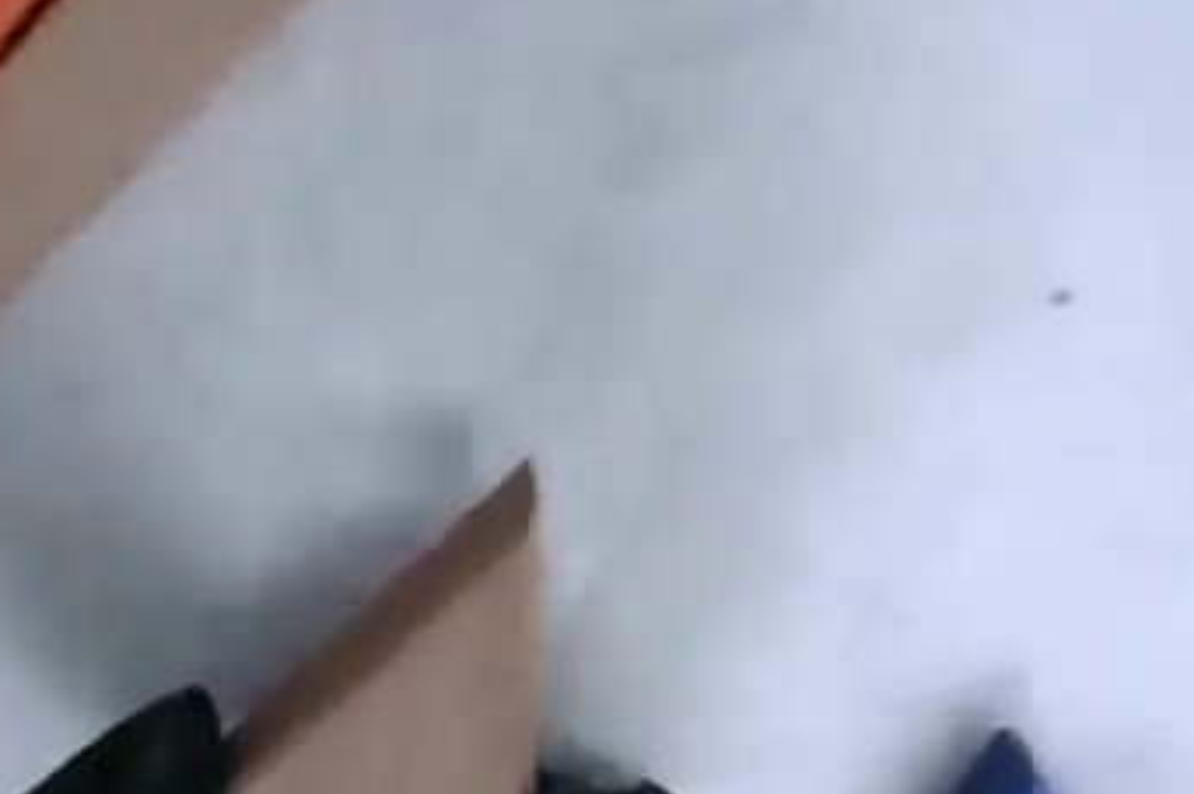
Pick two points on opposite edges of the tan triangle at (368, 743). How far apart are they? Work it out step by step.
True span ~ 2.2 cm
Endpoints: (235, 736), (536, 752)
Span in the image = sqrt((536 - 235)**2 + (752 - 736)**2) = 301 px
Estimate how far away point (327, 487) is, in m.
0.11
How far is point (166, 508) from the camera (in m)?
0.11
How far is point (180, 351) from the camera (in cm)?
10.6
